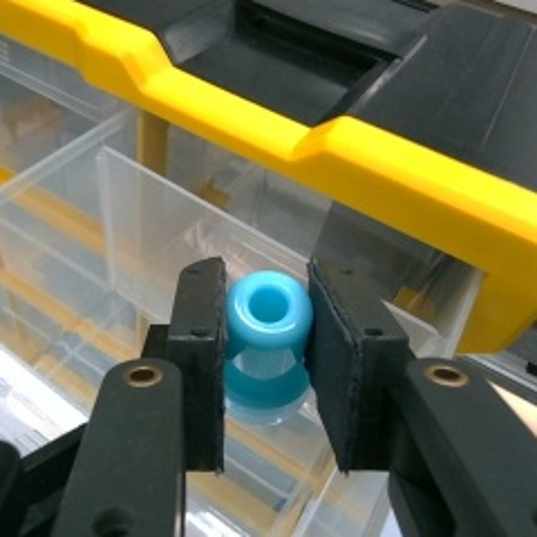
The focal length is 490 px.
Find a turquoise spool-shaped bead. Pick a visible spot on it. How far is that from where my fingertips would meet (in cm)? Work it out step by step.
Where the fingertips would meet: at (262, 296), depth ≈ 11.2 cm
Turquoise spool-shaped bead: at (267, 298), depth ≈ 10.6 cm
Forward = object depth - fingertip depth = 10.6 - 11.2 = -0.6 cm
Right of the fingertips ≈ 0.1 cm
Down from the fingertips ≈ 0.0 cm
Straight-line distance = sqrt(forward^2 + right^2 + down^2) = sqrt((-0.6)^2 + 0.1^2 + 0.0^2) = 0.6 cm
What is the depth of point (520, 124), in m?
0.146
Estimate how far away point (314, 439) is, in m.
0.245
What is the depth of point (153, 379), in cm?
7.0
